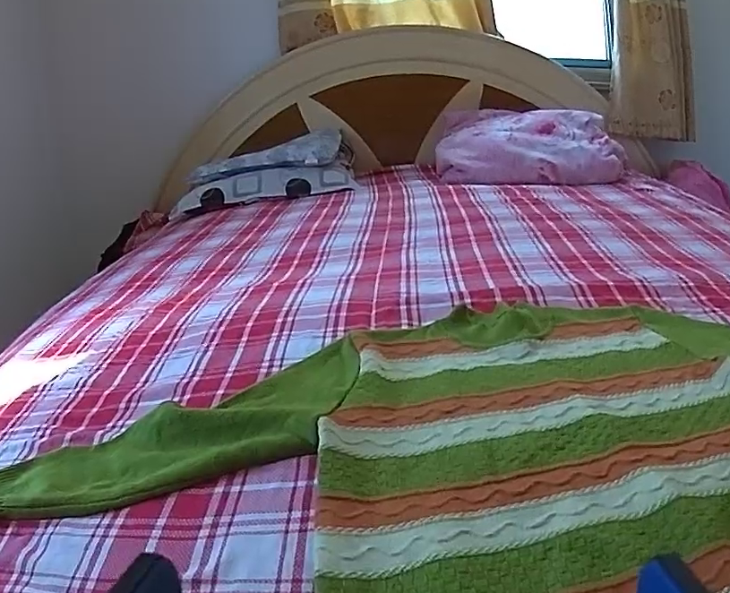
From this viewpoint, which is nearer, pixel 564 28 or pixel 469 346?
pixel 469 346

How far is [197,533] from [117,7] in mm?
2161

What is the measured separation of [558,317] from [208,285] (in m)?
0.586

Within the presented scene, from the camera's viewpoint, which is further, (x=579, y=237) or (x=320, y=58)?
(x=320, y=58)

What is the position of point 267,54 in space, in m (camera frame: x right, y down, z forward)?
(-0.365, -0.907, 1.869)

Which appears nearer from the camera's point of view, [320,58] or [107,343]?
[107,343]

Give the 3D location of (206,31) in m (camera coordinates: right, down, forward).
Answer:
(-0.599, -1.020, 1.844)

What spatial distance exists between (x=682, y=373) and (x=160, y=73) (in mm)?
2040

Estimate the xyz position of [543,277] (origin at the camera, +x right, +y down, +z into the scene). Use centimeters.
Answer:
(25.1, -3.2, 75.0)

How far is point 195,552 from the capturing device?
1.083ft

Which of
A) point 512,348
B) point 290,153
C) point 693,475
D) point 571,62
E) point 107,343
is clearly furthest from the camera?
point 571,62

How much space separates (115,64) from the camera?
1883 millimetres

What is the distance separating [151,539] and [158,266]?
839 millimetres

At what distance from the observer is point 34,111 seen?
6.061ft

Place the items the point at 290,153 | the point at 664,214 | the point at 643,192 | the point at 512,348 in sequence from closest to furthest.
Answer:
the point at 512,348
the point at 664,214
the point at 643,192
the point at 290,153

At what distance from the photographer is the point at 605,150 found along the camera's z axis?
144.0 centimetres

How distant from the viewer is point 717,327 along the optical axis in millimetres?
537

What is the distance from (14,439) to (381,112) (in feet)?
5.352

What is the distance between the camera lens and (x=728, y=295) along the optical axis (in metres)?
0.628

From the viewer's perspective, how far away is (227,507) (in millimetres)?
375

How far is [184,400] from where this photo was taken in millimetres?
545

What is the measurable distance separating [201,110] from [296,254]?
1.216 metres

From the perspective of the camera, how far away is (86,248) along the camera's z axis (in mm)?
2112
